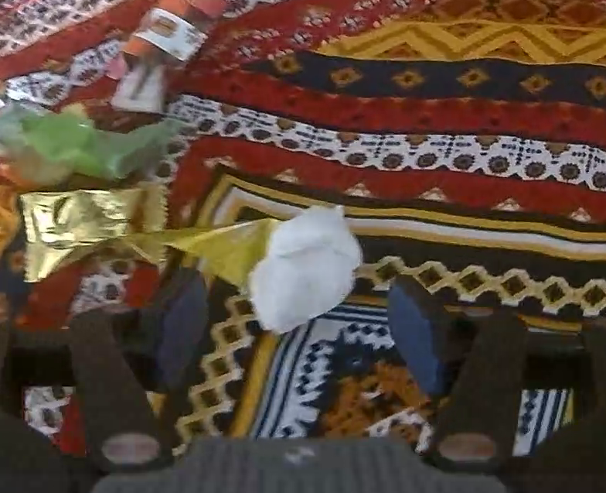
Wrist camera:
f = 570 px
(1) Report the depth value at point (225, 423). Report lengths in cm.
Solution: Maybe 22.6 cm.
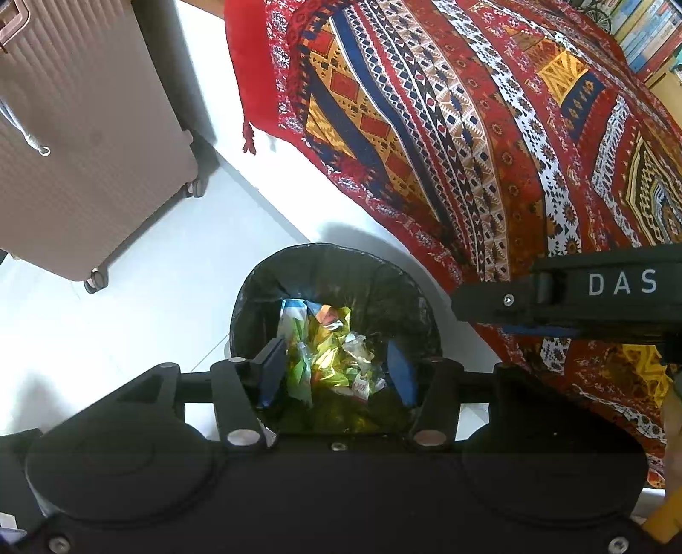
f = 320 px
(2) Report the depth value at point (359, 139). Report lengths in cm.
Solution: Maybe 28.1 cm.
